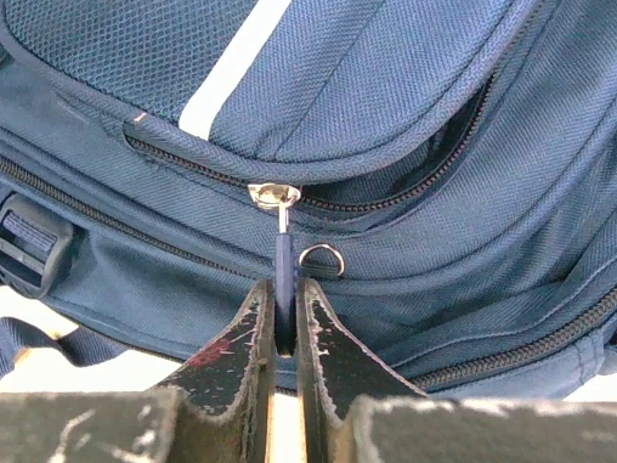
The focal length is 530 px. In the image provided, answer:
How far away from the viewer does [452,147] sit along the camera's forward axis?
148 mm

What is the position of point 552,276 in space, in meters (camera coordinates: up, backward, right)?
(-0.014, -0.167, 0.077)

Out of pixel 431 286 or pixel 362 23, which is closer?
pixel 362 23

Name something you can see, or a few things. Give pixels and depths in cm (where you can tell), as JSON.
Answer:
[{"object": "metal slider", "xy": [276, 195], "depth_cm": 13.6}, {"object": "small metal ring", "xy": [320, 258]}]

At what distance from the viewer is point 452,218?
152 millimetres

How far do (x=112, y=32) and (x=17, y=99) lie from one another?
0.220 feet

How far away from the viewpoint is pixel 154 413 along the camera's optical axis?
1.32 inches

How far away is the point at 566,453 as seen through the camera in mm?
32

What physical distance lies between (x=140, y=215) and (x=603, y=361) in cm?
15.7

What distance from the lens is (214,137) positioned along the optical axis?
0.130 metres

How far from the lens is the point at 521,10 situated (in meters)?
0.126

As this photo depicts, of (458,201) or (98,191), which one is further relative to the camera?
(98,191)

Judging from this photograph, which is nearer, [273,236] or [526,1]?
[526,1]

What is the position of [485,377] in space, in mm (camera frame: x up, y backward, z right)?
(-44, -159, 53)

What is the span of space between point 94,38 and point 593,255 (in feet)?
0.528

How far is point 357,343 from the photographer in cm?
10.0

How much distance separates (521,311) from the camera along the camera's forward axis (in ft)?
0.533

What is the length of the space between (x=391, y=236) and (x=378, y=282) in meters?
0.015
